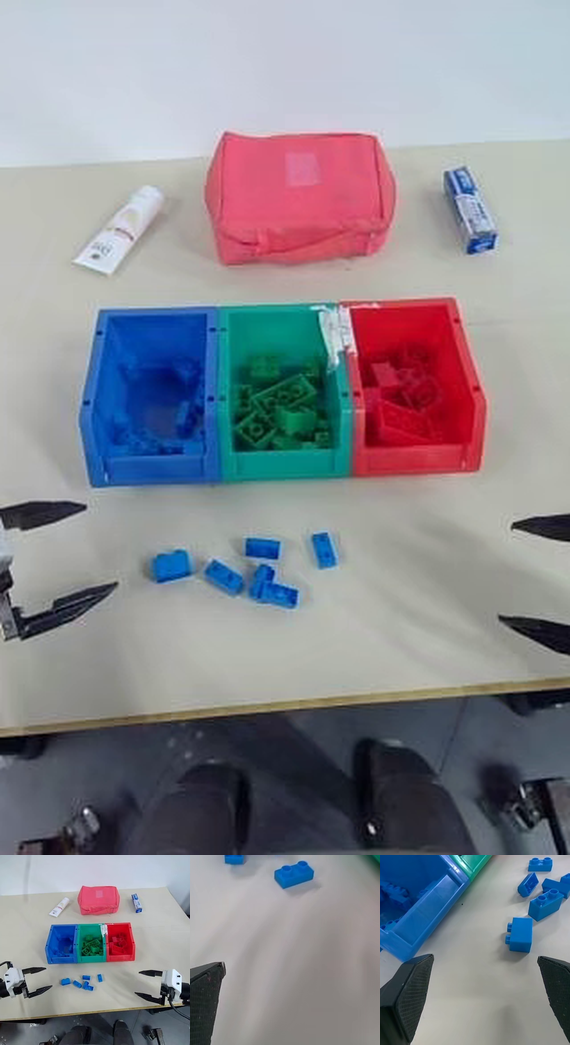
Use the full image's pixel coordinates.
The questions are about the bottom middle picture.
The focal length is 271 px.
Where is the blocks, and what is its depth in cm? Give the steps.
Position in the image: (295, 874)
Endpoints: (275, 880), (311, 868)
Span in pixels = √((311 − 275)² + (880 − 868)²) = 38 px
True span ≈ 3.3 cm
Distance from the camera = focal length × true span / span in pixels = 271 × 3.3 / 38 = 23.5 cm
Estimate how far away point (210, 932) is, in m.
0.192
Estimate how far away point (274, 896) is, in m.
0.224
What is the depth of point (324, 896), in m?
0.230
